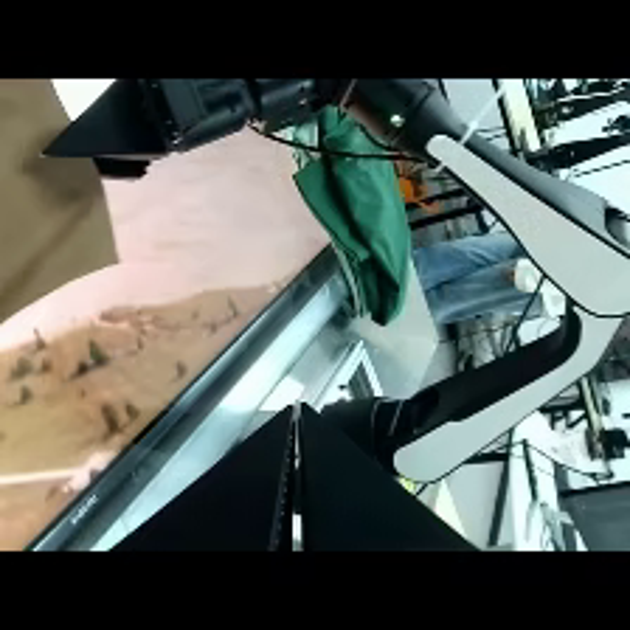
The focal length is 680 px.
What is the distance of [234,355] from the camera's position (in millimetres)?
709

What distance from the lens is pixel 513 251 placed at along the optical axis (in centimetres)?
217.4

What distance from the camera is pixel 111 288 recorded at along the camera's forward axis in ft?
1.826

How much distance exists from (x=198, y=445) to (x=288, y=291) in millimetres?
276

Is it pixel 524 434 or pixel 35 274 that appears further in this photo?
pixel 524 434

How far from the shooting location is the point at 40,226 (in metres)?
0.493

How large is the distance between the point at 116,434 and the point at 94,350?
0.071 metres

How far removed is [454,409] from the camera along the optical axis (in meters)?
0.669

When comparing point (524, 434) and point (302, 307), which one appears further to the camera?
point (524, 434)

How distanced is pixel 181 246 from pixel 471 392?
0.317m

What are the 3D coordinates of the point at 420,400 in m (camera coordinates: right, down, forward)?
(0.136, 0.080, 0.722)

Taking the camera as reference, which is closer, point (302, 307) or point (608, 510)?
point (302, 307)

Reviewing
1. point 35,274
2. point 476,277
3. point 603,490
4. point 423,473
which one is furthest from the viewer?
point 476,277

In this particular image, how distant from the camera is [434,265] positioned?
2.197m

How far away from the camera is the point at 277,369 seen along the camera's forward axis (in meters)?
0.753

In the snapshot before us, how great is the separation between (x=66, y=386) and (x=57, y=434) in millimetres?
36

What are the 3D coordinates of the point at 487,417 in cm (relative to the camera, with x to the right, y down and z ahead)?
(18.7, 8.9, 65.1)

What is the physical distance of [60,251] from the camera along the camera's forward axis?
0.506m

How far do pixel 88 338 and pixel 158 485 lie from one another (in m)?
0.134

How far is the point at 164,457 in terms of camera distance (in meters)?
0.579

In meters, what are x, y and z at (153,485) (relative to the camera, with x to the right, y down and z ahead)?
(-0.114, 0.130, 0.550)

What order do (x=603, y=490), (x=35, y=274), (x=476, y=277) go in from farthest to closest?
(x=476, y=277) > (x=603, y=490) > (x=35, y=274)

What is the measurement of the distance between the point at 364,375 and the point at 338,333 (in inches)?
2.64
